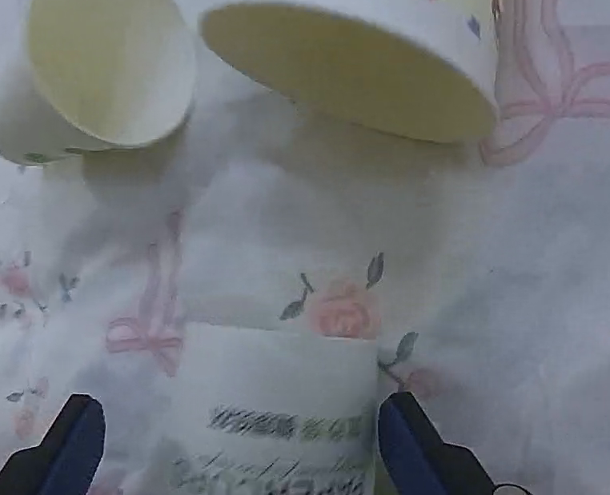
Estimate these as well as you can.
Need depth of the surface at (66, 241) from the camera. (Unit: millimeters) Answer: 217
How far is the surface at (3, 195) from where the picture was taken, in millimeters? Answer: 244
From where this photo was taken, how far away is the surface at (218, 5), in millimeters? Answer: 87
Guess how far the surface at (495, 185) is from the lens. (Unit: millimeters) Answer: 122
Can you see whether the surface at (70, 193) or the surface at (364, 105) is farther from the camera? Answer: surface at (70, 193)
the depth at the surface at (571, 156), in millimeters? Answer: 110
